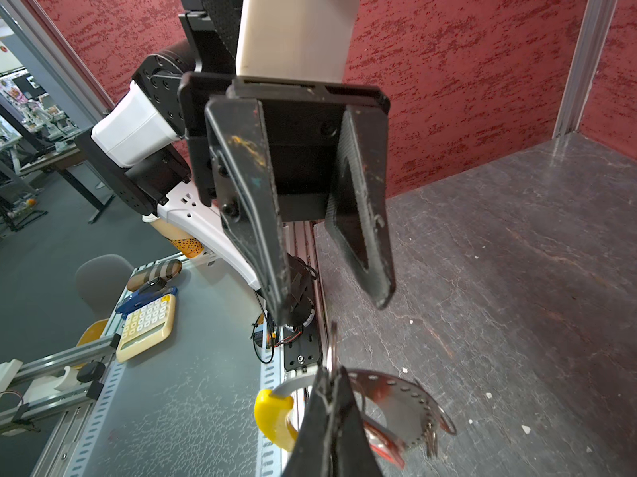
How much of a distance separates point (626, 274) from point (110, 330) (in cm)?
108.9

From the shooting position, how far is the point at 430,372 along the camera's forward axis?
41.6 centimetres

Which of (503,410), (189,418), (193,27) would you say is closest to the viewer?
(193,27)

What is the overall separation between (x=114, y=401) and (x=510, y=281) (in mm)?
801

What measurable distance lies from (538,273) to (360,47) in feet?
1.720

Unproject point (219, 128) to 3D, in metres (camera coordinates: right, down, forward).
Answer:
(-0.037, -0.039, 0.102)

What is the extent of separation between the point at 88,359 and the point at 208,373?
0.353 m

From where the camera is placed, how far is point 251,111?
4.23 inches

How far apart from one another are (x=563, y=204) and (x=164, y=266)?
965mm

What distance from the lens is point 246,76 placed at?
12.7cm

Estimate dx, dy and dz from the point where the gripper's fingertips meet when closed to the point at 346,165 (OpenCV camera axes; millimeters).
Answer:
(12, -82, 34)

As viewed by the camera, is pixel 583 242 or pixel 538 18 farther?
pixel 538 18

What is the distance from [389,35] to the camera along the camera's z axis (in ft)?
1.741

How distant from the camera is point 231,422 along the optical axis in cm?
46.4

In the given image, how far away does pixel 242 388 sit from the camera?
1.631 feet

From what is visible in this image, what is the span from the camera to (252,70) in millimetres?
127

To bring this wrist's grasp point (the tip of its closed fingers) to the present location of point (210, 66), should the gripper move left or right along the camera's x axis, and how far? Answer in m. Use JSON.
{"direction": "left", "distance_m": 0.082}

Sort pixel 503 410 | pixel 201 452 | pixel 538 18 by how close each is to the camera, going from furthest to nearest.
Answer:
1. pixel 538 18
2. pixel 201 452
3. pixel 503 410

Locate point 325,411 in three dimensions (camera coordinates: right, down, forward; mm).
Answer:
(2, 44, 74)

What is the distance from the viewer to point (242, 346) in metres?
0.555

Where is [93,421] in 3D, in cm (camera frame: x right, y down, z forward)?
(-44.4, 33.9, 55.4)

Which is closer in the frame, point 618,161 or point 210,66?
point 210,66

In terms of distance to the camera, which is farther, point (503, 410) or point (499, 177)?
point (499, 177)

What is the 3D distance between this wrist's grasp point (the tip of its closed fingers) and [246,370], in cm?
48.1

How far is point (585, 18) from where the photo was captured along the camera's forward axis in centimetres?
54.3

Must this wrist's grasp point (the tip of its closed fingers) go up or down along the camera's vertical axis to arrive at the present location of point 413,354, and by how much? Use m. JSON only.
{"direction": "down", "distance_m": 0.130}

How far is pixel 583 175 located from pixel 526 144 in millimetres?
204
